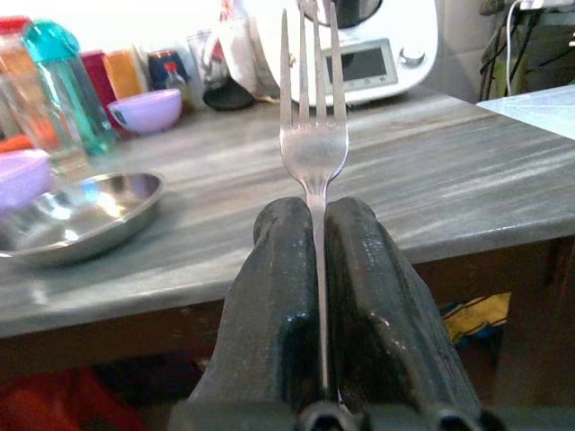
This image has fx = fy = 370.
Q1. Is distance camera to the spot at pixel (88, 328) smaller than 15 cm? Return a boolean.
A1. false

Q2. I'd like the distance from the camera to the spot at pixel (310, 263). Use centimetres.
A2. around 6.8 cm

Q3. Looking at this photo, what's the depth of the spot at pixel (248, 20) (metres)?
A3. around 0.776 m

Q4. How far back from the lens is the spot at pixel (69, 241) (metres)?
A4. around 0.290 m

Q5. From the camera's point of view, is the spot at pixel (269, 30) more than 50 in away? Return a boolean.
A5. false

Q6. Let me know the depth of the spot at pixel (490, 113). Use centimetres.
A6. around 46.3 cm

